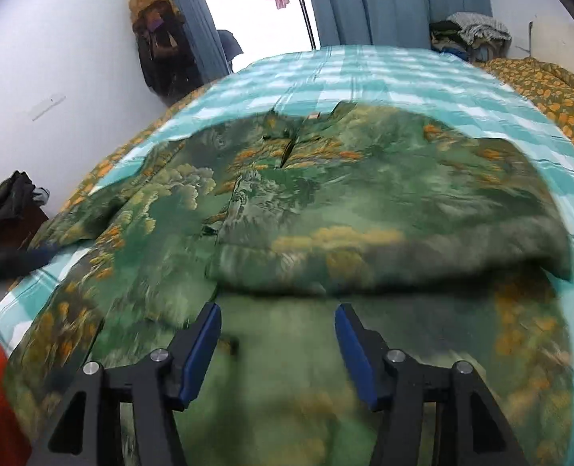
which is nearer, the spot at [227, 146] or the spot at [206, 209]
Answer:
spot at [206, 209]
Is the spot at [222, 166] nearer the camera than the spot at [431, 75] is? (yes/no)
Answer:
yes
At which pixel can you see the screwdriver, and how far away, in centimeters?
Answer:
no screwdriver visible
which of the spot at [155, 98] and the teal-and-white checked sheet @ [401, 72] does the camera see from farther away
Answer:
spot at [155, 98]
